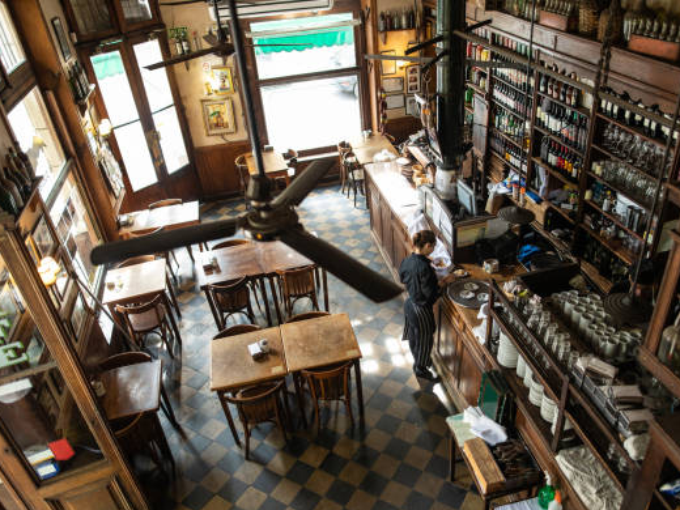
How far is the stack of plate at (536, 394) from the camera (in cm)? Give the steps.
Edges: (538, 383), (533, 405)
Real size ≈ 17.5 cm
Apparent size = √((538 - 533)² + (405 - 383)²) = 23 px
Focal length ≈ 520 px
Depth = focal length · real size / apparent size = 520 · 17.5 / 23 = 395.7 cm
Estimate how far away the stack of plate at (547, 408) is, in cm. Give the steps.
Edges: (550, 397), (545, 421)
Real size ≈ 17.9 cm
Apparent size = √((550 - 545)² + (421 - 397)²) = 25 px
Depth = focal length · real size / apparent size = 520 · 17.9 / 25 = 372.3 cm
